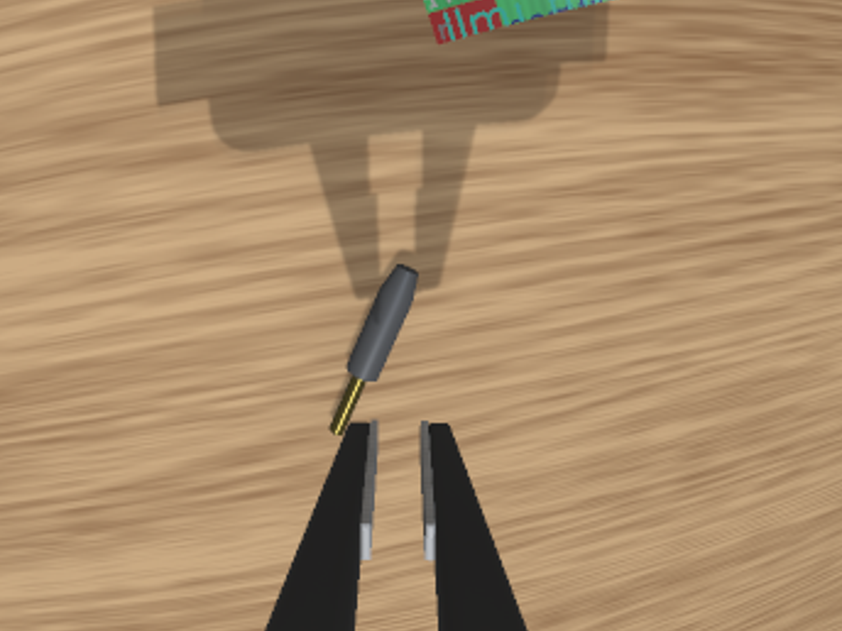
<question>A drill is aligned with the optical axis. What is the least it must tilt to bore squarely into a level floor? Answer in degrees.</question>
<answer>26°</answer>
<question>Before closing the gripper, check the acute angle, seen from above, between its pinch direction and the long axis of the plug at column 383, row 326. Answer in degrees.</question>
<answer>67°</answer>
